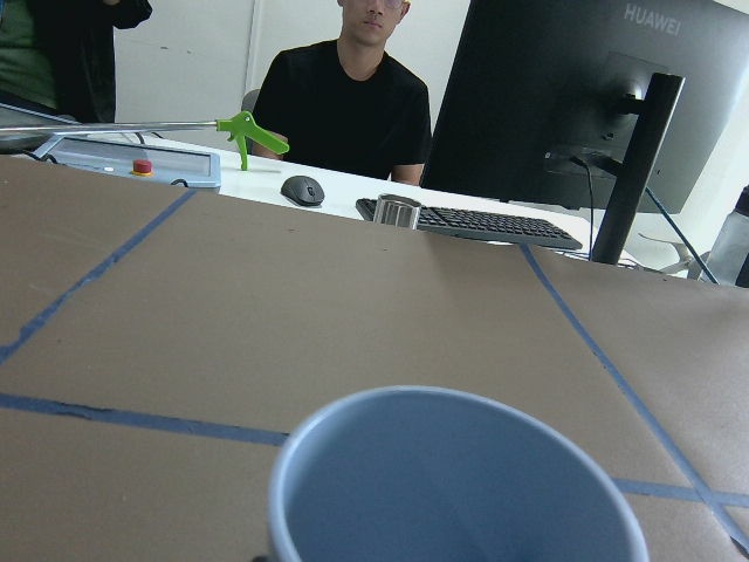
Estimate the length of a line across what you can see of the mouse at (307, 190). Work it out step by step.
Real size ≈ 8.1 cm
Endpoints: (281, 190), (322, 190)
Apparent size = 322 - 281 = 41 px
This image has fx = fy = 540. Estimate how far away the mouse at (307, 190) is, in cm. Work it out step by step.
Depth = focal length * real size / apparent size = 540 * 8.1 / 41 = 106.7 cm
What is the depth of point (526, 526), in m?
0.173
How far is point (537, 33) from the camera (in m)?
0.660
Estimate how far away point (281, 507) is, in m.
0.137
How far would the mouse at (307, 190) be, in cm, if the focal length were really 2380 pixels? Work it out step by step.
Depth = focal length * real size / apparent size = 2380 * 8.1 / 41 = 470.2 cm
